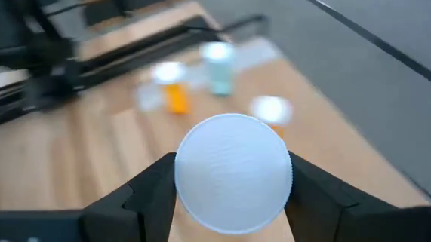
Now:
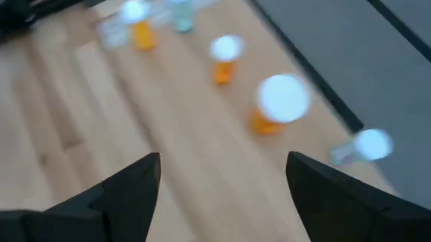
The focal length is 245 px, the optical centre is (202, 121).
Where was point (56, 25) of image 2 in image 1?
[100, 93]
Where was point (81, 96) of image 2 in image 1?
[111, 162]
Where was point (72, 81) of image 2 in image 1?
[105, 147]
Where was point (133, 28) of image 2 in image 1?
[167, 92]
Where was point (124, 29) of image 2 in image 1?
[158, 94]
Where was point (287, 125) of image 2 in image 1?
hidden
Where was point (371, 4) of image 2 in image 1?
[421, 72]
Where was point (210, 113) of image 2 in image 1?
hidden
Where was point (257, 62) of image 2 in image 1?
[308, 129]
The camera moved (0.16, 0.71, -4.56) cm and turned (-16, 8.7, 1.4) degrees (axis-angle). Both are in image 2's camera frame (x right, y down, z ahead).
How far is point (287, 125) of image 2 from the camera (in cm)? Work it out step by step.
Match in image 1: hidden, so can't triangulate
Estimated depth ≈ 28.0 cm
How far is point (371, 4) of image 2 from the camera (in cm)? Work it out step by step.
Match in image 1: (421, 72)
Lens distortion: small
Without the rotation = (421, 72) rotated by (16, -8.7, -1.4) degrees = (377, 0)
Shift in x = 377 - 371 = 6 px, too small to triangulate
Estimated depth ≈ 161.9 cm
